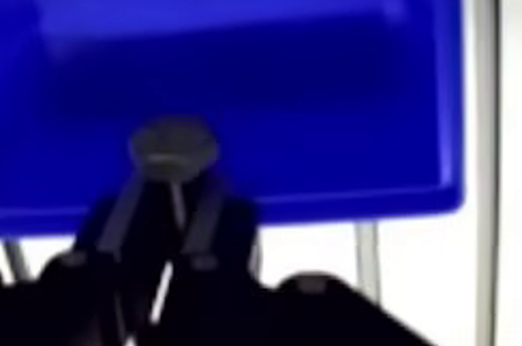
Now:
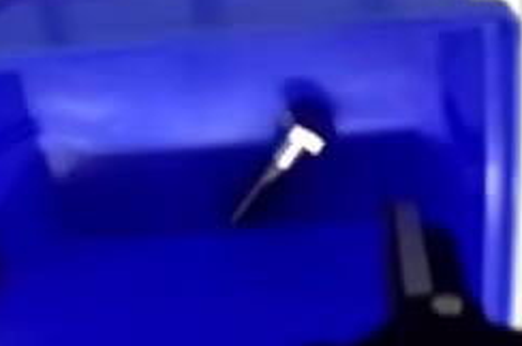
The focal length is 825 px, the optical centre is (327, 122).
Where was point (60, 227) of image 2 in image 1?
[56, 106]
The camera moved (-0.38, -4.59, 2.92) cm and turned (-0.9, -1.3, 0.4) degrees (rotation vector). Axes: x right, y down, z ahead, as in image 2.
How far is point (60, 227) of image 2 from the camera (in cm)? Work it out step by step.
Match in image 1: (56, 106)
Lens distortion: too large to triangulate
Estimated depth ≈ 26.9 cm
